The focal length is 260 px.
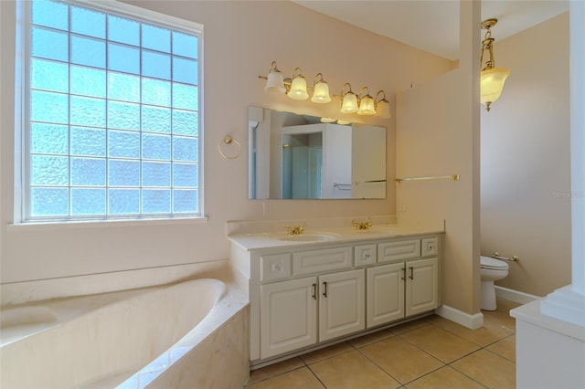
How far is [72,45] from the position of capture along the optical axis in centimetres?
174

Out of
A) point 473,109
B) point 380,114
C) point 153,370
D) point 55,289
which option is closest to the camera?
point 153,370

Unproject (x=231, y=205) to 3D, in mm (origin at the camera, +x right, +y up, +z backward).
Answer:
(-490, -85, -2100)

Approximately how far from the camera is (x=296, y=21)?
2334 mm

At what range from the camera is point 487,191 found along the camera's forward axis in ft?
9.48

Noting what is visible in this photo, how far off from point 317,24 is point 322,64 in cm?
37

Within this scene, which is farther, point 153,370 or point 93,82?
point 93,82

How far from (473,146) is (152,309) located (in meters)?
2.71

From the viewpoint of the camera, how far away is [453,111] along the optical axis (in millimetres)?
2293

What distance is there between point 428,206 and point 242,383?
215 centimetres

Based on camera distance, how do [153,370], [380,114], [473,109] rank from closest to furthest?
[153,370]
[473,109]
[380,114]

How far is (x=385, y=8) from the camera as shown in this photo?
239 cm

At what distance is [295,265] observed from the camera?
173cm

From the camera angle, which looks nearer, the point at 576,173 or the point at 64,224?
the point at 576,173

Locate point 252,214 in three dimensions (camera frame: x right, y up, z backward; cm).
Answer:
(-33, -16, -218)

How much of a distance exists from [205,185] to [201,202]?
0.13 meters

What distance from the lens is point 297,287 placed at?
172 centimetres

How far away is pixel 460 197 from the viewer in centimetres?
225

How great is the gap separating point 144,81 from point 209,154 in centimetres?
70

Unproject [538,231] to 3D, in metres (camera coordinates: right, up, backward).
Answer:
(2.38, -0.36, -2.51)

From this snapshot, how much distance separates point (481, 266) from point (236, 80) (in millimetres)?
2780

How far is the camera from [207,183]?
2.01 m

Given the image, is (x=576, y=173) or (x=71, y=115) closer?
(x=576, y=173)
